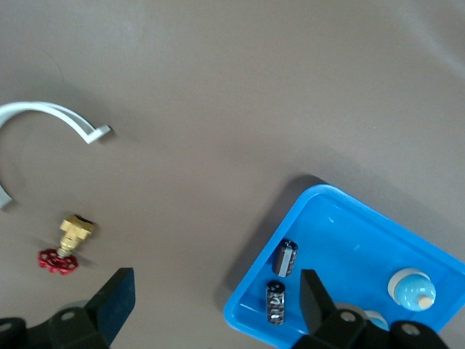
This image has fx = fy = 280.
end effector move to the white C-shaped clip @ (84, 129) (L/R, U/D, F/B) - 6.9 inches left; 4.2 inches up; 7.5 inches forward.
pre-approach fingertip alignment for the black capacitor @ (275, 289) - 2.8 inches right; 5.0 inches down.
the black capacitor @ (275, 289) depth - 16.6 inches.
end effector to the blue tray @ (354, 246) axial - 10.3 inches.
